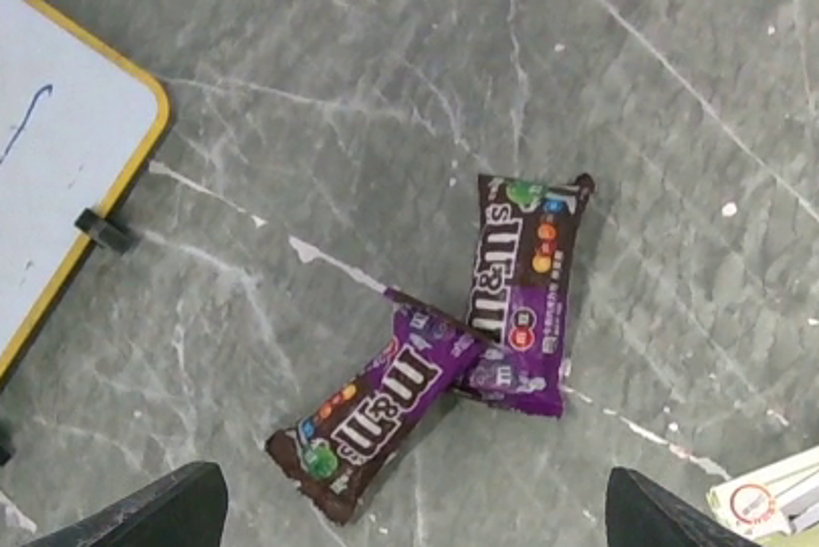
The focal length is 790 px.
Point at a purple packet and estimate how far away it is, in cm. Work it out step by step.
Pixel: (529, 221)
Opposite edges: (514, 409), (536, 184)
Size in pixels = √((536 − 514)² + (409 − 184)²) = 226 px
Real size ≈ 11.2 cm
Depth = focal length × real size / size in pixels = 790 × 11.2 / 226 = 39.2 cm
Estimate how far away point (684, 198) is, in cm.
39.7
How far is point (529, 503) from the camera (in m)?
0.392
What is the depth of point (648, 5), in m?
0.420
